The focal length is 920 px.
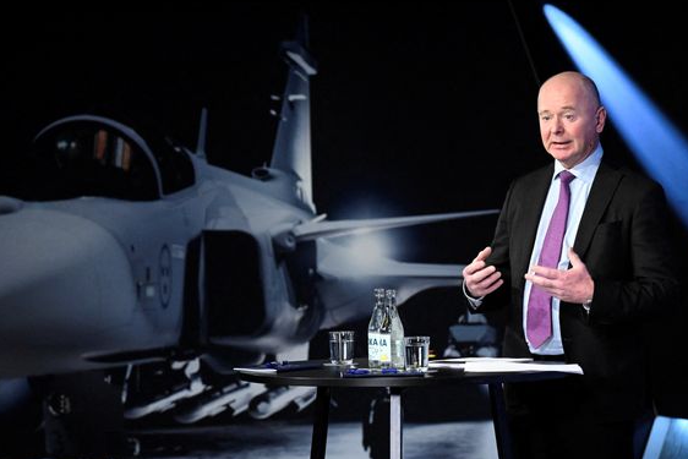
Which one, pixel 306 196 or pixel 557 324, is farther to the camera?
pixel 306 196

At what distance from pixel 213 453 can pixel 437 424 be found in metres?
1.15

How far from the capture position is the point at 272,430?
13.8ft

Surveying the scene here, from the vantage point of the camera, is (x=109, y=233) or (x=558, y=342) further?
(x=109, y=233)

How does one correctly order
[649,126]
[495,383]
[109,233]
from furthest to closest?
1. [649,126]
2. [109,233]
3. [495,383]

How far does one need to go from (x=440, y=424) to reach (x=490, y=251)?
89.8 inches

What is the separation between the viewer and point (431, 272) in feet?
15.2

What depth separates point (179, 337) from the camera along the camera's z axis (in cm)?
410

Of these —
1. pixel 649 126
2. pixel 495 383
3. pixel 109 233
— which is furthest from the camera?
pixel 649 126

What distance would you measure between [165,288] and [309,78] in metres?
1.23

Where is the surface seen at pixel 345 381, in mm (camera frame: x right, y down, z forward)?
(4, 311, 1880)

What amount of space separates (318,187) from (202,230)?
0.64 m

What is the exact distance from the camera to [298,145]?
14.6ft

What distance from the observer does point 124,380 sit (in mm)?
3940

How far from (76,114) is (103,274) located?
0.71 metres

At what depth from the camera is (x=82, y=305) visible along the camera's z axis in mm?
3753

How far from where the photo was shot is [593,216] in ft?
7.63

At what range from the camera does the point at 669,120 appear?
14.7ft

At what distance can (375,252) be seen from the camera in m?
4.56

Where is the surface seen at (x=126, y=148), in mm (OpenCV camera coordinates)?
(-945, -351, 3975)

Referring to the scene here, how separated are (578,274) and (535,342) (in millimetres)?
366

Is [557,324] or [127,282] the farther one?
[127,282]

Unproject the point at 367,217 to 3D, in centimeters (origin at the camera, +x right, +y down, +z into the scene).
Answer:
(12, -6, 454)
